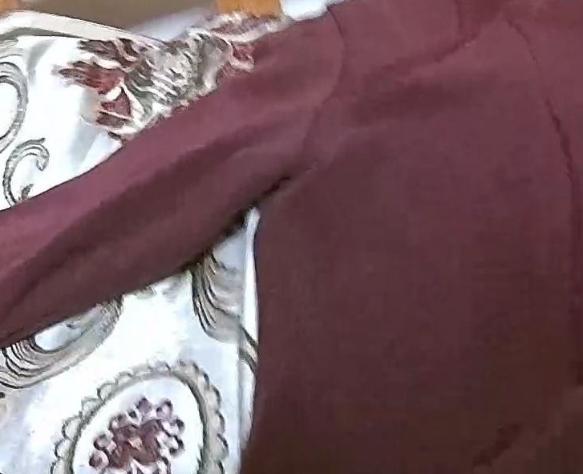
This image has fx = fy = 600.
Work out how far the point at (379,157) is from the camera's viewpoint.

8.8 inches

Need depth of the point at (370,346) from the camera.

7.3 inches

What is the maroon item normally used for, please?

Wearing as clothing

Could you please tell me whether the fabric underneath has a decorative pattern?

Yes, it does.

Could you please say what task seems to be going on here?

A long-sleeved garment seems to be laid out flat, perhaps for folding.

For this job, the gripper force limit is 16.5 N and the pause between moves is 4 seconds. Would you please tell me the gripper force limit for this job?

16.5 N

From the white floral bedspread at (21,462), how far is the point at (42,267)?

3.3 inches

